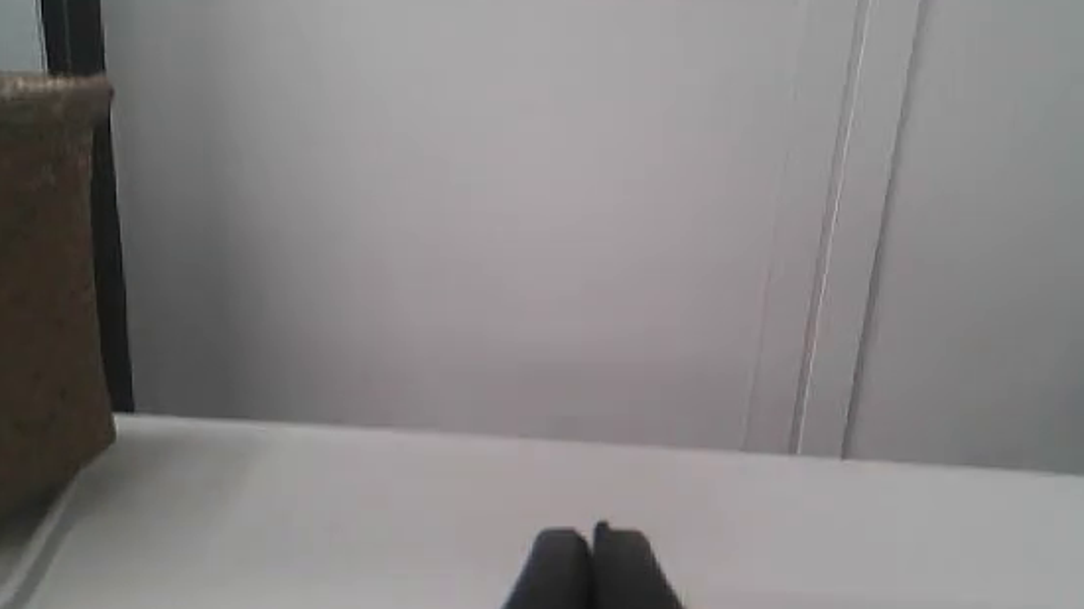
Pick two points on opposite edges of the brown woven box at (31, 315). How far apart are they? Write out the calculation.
Physical span ≈ 25.3 cm
Endpoints: (31, 75), (31, 505)
Span in pixels = 505 - 75 = 430 px
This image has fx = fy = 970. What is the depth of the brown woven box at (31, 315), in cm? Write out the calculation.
Depth = focal length × physical span / span in pixels = 970 × 25.3 / 430 = 57.1 cm
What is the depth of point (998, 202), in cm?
102.6
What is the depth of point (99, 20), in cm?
94.2
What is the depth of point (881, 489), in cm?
71.8
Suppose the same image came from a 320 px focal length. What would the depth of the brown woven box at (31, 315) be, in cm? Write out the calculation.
Depth = focal length × physical span / span in pixels = 320 × 25.3 / 430 = 18.8 cm
